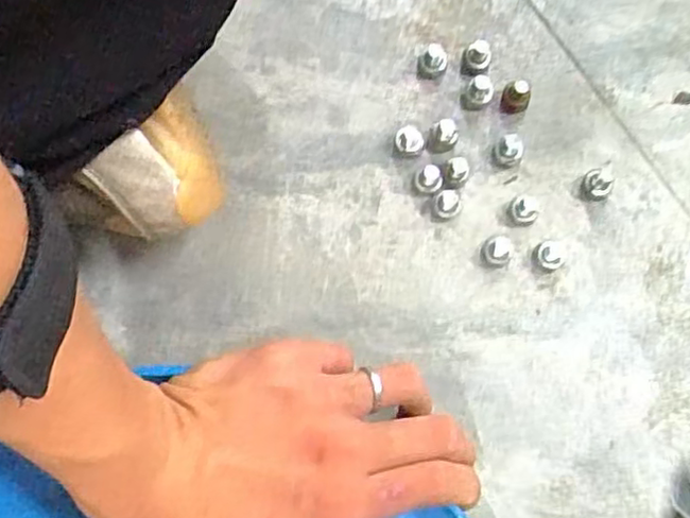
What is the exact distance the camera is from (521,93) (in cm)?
35.2

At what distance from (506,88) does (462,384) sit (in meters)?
0.15

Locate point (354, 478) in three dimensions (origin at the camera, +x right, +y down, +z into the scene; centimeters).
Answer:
(0.3, 8.3, 27.4)

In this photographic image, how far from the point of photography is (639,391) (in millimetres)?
334

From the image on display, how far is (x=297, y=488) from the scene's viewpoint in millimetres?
268

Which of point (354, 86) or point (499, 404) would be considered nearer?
point (499, 404)

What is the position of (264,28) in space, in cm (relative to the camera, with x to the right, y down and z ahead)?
(-4.2, -12.0, 37.6)

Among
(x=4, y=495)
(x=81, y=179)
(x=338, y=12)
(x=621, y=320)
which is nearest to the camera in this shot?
(x=81, y=179)

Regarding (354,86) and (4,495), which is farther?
(354,86)

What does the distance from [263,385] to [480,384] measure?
10.8 centimetres

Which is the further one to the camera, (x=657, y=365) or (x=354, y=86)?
(x=354, y=86)

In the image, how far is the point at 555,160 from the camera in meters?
0.36

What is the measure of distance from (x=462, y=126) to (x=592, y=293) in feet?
0.34

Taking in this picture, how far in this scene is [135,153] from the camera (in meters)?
0.27

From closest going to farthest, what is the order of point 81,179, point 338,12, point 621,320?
point 81,179 < point 621,320 < point 338,12

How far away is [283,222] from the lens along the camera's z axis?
1.149 ft

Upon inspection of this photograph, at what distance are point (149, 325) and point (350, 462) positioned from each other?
0.12 metres

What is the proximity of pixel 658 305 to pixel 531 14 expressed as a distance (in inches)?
6.43

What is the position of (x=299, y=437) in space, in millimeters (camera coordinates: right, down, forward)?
(-17, 68, 275)

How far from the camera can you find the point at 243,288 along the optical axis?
34.4 centimetres

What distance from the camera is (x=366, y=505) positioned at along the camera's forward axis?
27.2 centimetres

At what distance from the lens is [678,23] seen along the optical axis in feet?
1.23

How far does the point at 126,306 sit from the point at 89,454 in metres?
0.12
